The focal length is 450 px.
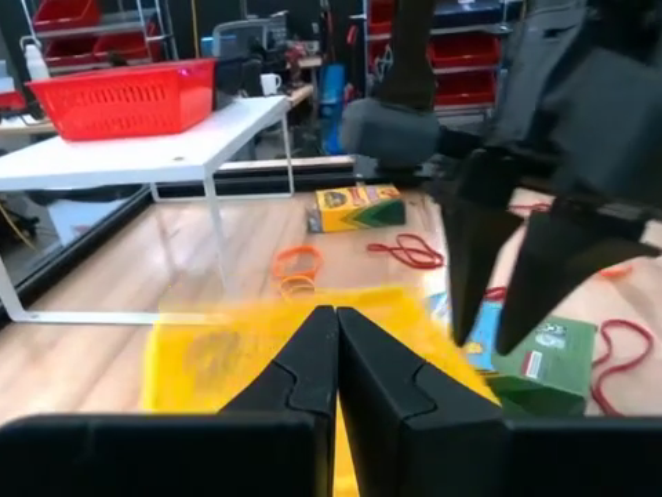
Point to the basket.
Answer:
(251, 363)

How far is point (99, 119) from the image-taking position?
406 millimetres

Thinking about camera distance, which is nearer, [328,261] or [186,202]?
[328,261]

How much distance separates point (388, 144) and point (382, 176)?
0.46m

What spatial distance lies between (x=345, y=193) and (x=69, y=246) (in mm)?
324

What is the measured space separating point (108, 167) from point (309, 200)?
329 millimetres

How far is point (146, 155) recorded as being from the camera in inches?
13.17

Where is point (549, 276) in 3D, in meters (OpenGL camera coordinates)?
(0.096, -0.013, -0.205)

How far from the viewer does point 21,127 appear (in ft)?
5.93

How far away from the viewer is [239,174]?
0.68 metres

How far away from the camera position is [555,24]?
0.566 feet

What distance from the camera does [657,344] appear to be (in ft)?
1.04

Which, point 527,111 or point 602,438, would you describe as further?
point 527,111

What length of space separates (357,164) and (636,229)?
1.583 ft

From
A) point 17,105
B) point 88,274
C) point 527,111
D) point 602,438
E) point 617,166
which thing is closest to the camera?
point 602,438

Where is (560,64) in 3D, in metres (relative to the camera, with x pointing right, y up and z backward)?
(0.083, 0.067, -0.169)

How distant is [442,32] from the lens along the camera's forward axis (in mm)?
3443

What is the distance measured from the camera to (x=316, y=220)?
531 millimetres
